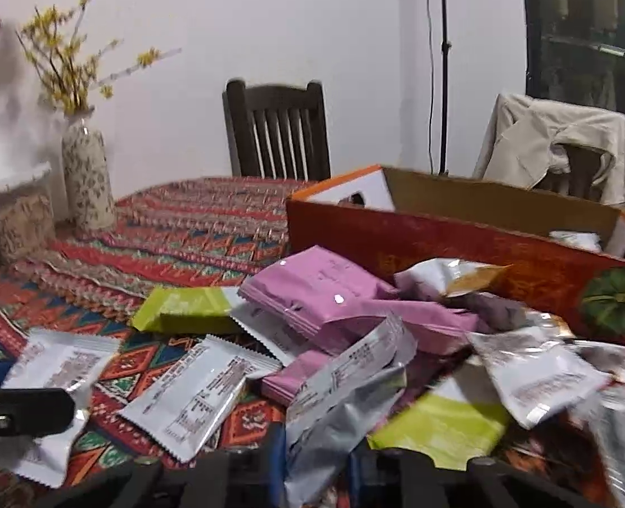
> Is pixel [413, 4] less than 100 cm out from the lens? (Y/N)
N
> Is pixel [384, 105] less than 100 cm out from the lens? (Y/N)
N
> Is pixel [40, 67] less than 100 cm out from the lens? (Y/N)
Y
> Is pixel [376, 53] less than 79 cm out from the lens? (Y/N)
N
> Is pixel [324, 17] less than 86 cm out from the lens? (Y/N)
N
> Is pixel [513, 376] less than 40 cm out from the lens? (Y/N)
Y
